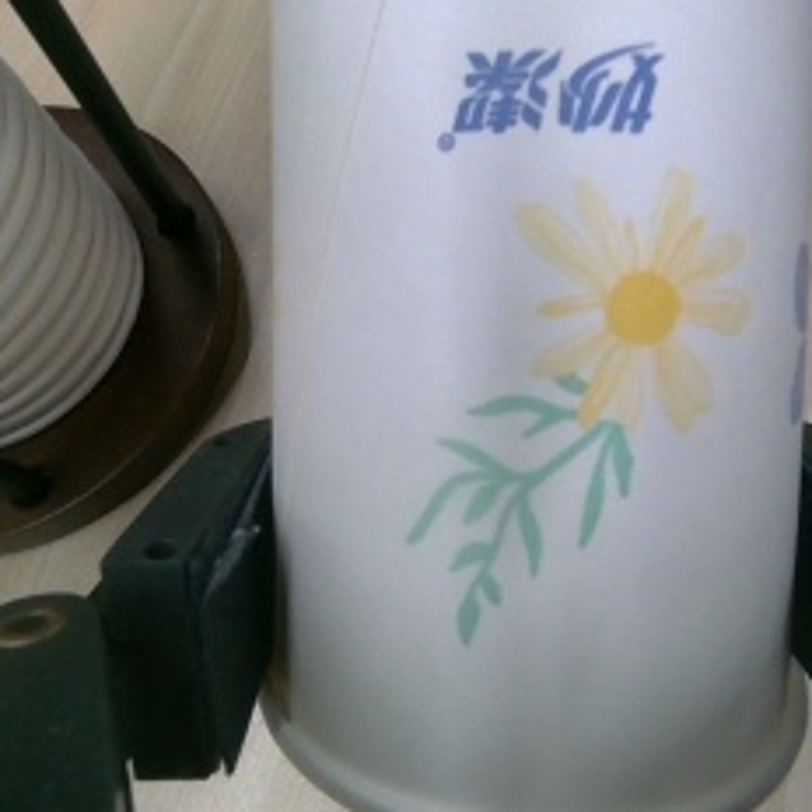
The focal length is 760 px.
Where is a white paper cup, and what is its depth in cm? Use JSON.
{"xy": [544, 148], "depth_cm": 5.2}
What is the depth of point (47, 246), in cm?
13.2
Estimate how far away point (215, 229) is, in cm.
16.9
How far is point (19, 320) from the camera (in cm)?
13.1
